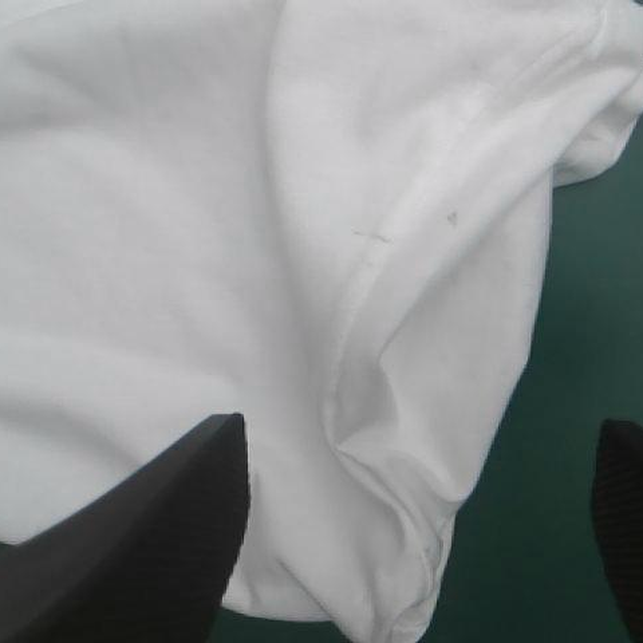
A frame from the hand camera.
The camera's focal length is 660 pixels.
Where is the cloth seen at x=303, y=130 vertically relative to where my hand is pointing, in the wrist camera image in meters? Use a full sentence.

The TCP, moving up or down in the tool frame to center on the cloth, needs to go 0.048 metres up.

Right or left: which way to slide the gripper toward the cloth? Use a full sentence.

To reach the cloth, the hand has to go left.

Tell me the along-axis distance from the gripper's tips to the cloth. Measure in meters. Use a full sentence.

The forward offset of the cloth from the gripper's fingertips along the gripper's axis is 0.100 metres.

